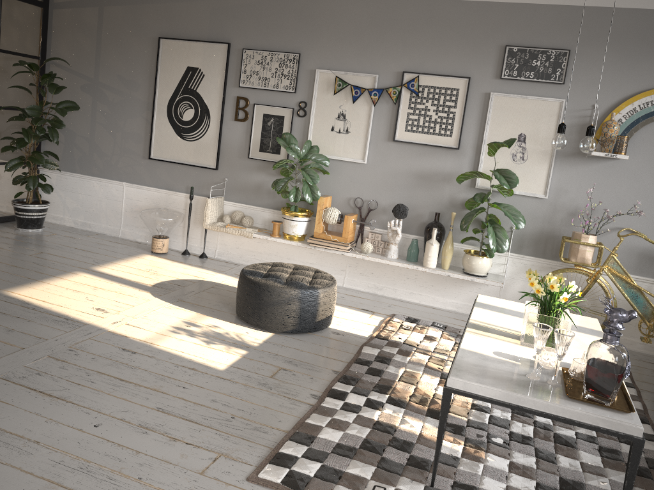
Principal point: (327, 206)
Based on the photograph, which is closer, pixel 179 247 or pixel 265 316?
pixel 265 316

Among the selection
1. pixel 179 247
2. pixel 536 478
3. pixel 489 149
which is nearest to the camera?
pixel 536 478

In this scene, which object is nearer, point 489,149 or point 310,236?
point 489,149

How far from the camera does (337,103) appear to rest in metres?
5.12

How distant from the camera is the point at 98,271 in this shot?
4764 millimetres

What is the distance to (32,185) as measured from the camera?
5622mm

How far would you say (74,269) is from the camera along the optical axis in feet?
15.5

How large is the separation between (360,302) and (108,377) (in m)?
2.38

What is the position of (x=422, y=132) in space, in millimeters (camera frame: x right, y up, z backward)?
(827, 642, -4893)

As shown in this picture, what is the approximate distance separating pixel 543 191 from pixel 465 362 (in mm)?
2578

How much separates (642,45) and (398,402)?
10.8 feet

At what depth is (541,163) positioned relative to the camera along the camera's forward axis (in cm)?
459

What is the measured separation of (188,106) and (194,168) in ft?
2.03

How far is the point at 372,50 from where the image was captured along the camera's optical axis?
500cm

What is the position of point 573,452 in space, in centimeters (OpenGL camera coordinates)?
(121, -121, -277)

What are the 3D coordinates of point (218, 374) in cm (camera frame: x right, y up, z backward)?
(-61, -94, -316)

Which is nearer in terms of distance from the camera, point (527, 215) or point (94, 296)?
point (94, 296)

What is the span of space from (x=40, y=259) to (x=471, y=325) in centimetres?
376

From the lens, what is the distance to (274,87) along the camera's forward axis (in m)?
5.32

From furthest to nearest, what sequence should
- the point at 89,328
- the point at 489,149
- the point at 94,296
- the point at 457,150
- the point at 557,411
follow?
the point at 457,150 → the point at 489,149 → the point at 94,296 → the point at 89,328 → the point at 557,411

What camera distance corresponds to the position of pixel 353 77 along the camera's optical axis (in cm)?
506

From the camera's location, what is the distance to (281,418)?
2771 millimetres

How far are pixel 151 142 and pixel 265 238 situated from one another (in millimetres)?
1700
